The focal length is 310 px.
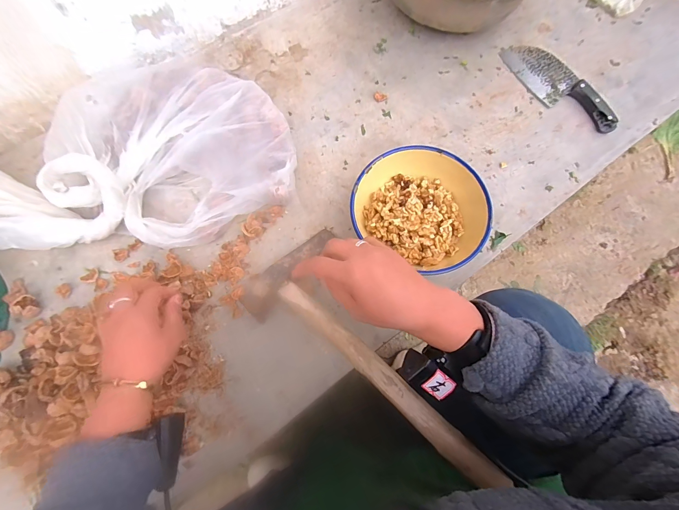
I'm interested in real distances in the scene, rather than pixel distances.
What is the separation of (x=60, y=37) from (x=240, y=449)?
0.65 metres

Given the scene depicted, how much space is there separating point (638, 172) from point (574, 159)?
54.0 cm

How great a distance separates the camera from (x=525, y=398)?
0.27 metres

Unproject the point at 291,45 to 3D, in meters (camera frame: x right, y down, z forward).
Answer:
(-0.096, -0.418, 0.614)

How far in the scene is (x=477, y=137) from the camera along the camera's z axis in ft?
1.84

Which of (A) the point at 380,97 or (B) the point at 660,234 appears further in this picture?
(B) the point at 660,234

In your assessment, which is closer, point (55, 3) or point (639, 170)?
point (55, 3)

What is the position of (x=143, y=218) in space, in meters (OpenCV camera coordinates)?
(-0.300, -0.055, 0.471)

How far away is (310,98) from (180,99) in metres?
0.22

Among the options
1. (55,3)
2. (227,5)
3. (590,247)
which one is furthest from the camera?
(590,247)

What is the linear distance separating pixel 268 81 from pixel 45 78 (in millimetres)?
350

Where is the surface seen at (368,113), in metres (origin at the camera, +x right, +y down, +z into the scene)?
(0.053, -0.260, 0.567)

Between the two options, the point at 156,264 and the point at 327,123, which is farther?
the point at 327,123

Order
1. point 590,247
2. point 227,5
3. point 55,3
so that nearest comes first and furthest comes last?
point 55,3 < point 227,5 < point 590,247

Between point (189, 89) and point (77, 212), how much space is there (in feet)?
0.87

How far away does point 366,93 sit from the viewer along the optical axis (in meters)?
0.58

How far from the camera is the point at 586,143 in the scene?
56.0cm

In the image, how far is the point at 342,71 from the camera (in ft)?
1.95

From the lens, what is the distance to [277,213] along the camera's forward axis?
1.665ft

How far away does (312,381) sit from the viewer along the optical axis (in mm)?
438

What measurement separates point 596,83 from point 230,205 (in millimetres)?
716

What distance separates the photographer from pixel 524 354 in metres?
0.27

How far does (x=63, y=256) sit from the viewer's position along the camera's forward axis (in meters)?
0.48
